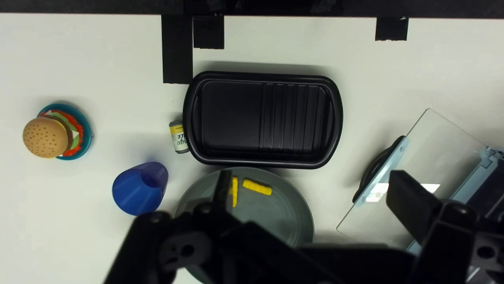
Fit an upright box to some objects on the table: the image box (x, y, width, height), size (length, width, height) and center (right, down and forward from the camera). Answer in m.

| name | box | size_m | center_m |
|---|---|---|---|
| toy hamburger | [23, 104, 69, 56] | [0.090, 0.069, 0.068] | [-0.317, -0.012, 0.482] |

